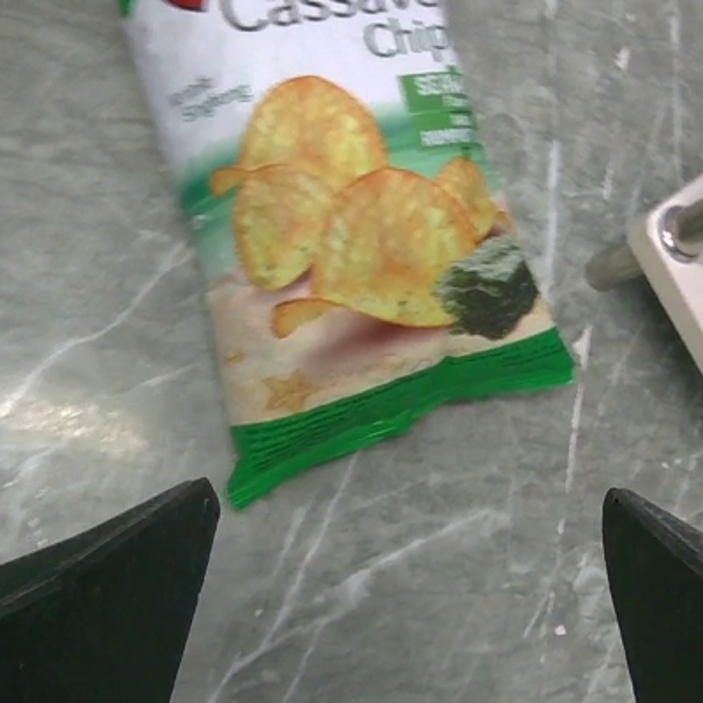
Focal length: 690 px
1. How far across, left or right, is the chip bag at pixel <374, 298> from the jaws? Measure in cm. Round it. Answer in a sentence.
I need to move sideways to line up with the chip bag at pixel <374, 298>, and the move is 2 cm to the left.
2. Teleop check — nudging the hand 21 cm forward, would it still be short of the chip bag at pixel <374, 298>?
No.
